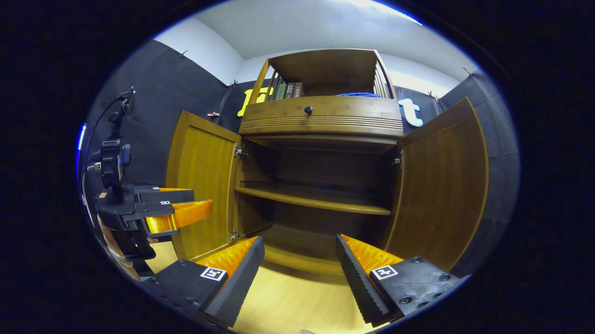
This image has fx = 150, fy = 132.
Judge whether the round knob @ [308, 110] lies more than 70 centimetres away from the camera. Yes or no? No.
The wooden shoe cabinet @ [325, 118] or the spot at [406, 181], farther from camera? I think the wooden shoe cabinet @ [325, 118].
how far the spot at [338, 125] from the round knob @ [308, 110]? Approximately 10.9 centimetres.
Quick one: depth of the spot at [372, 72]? Looks like 59.0 centimetres.
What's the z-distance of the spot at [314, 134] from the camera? Depth: 43.5 centimetres.
